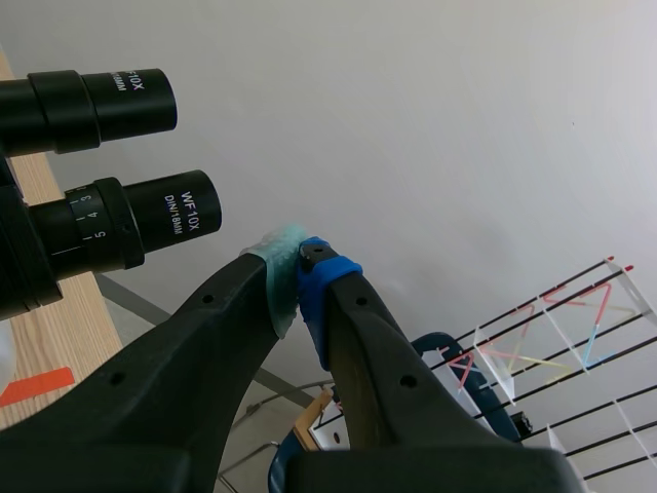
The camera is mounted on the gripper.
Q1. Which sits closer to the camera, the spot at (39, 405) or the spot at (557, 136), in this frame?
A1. spot at (39, 405)

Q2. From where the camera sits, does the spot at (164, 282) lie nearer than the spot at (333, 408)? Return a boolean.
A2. false

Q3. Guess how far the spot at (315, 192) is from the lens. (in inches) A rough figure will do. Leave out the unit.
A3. 44

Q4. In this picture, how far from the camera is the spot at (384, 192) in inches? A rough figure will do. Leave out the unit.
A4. 44

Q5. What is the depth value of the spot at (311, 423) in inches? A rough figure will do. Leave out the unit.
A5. 42

